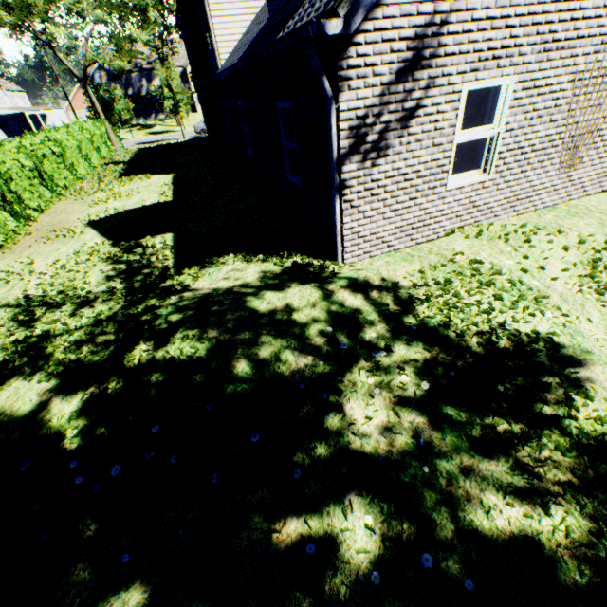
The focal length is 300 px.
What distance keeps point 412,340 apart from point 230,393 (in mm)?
2295

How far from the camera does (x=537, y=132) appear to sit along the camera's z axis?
18.4 ft

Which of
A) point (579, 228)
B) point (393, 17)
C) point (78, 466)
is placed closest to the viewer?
point (78, 466)

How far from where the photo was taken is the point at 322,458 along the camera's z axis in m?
2.92

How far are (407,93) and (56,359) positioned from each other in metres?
6.40

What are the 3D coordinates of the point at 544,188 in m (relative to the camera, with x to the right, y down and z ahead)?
(5.13, -2.45, 6.45)

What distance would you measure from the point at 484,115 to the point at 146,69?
65748 millimetres

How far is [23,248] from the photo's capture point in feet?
29.0

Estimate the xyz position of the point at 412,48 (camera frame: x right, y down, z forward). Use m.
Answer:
(1.49, -3.49, 4.16)

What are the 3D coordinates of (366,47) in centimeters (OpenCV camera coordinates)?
(83, -335, 397)

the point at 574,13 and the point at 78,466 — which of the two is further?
the point at 574,13

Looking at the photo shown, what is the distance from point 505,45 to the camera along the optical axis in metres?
4.57

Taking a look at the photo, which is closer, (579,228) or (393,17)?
(393,17)

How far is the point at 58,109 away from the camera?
59562mm

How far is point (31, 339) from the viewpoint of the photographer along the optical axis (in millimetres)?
4945

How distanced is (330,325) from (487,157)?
4.67m

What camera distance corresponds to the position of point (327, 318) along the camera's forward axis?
164 inches

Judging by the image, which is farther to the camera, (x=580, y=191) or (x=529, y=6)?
(x=580, y=191)

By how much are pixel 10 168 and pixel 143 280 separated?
911cm

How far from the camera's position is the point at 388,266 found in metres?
5.10

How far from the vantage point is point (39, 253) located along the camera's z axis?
8336mm

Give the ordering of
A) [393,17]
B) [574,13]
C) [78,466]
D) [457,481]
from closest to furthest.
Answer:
[457,481] < [78,466] < [393,17] < [574,13]

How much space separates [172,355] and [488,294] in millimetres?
4440
